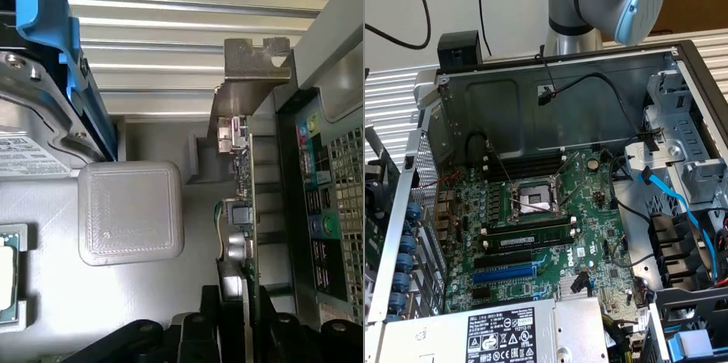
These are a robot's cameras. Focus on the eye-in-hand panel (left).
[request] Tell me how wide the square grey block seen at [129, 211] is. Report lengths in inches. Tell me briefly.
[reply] I'd estimate 1.1 inches.
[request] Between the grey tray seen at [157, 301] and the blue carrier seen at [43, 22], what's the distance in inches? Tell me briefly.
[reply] Somewhere around 7.3 inches.
